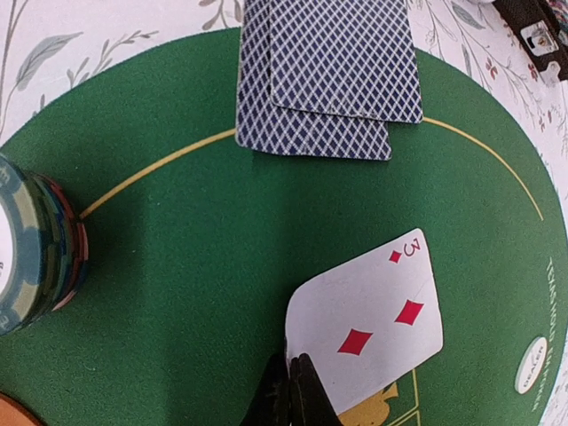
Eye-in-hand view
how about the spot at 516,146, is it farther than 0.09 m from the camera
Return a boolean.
True
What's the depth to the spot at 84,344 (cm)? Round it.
Close to 7 cm.
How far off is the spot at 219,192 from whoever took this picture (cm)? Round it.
9 cm from the camera.
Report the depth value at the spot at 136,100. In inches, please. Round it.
3 in from the camera.
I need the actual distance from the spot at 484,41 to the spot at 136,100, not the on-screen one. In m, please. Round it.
Straight line: 0.20 m.
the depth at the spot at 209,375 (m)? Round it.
The camera is 0.09 m from the spot at 209,375.
